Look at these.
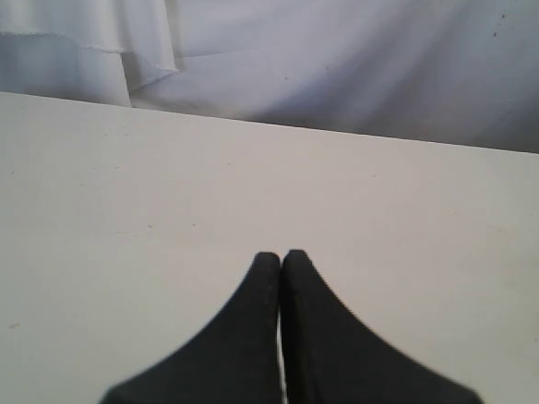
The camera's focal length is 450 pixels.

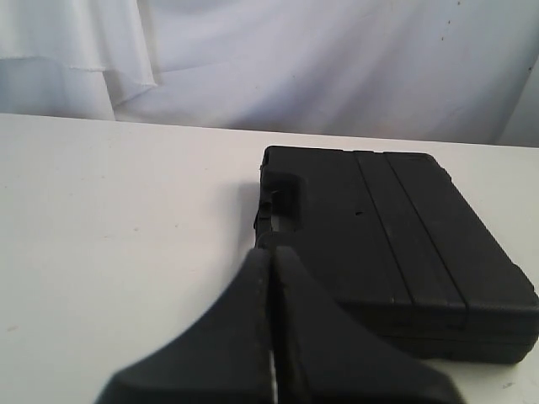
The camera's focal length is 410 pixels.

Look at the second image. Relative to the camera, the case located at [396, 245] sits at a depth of 0.357 meters.
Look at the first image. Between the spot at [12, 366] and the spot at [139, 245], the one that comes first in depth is the spot at [12, 366].
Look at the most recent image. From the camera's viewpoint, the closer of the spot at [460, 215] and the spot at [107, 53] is the spot at [460, 215].
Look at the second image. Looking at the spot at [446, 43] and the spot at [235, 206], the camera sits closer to the spot at [235, 206].
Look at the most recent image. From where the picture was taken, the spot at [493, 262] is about 0.343 meters away.
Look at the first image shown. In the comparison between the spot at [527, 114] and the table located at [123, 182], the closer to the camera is the table located at [123, 182].
